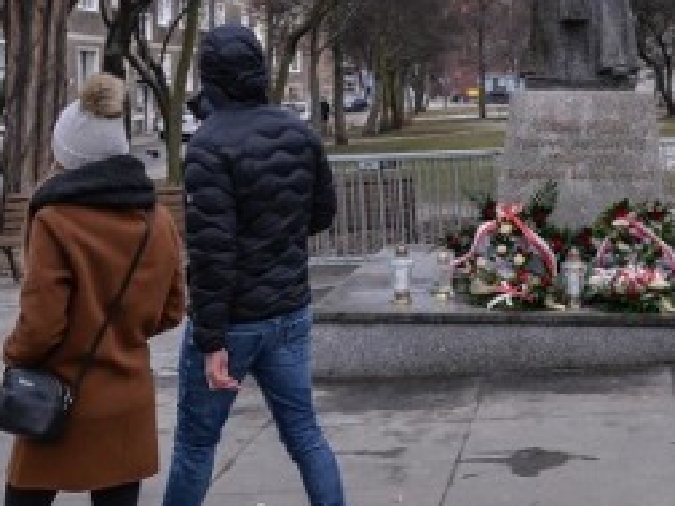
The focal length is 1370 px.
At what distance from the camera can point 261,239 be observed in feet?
14.9

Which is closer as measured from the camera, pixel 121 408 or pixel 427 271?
pixel 121 408

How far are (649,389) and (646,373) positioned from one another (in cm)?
38

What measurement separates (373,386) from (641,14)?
199 ft

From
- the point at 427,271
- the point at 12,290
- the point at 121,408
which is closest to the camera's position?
the point at 121,408

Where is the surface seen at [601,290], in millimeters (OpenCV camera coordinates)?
(1569, 229, 8110)

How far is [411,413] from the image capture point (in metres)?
7.42

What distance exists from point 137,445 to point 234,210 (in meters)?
0.87

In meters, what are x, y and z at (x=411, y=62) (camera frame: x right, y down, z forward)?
(3.28, -8.50, 61.38)

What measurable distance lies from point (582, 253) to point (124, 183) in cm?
486

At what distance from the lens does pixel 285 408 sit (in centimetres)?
471

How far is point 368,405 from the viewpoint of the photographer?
302 inches

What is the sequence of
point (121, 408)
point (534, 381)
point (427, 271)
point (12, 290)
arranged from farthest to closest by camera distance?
point (12, 290) > point (427, 271) > point (534, 381) > point (121, 408)

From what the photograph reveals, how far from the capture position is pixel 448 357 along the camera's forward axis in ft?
26.8

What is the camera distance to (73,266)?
3861mm

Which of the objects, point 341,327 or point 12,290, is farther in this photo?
point 12,290

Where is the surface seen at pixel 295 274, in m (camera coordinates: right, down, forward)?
(-0.13, 0.07, 4.60)

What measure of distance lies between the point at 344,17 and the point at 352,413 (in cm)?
3644

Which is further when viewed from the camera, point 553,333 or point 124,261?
point 553,333

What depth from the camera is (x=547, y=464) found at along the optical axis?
6217mm

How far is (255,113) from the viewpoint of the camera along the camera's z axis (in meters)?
4.56

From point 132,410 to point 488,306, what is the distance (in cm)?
447

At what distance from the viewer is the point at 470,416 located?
7.26m
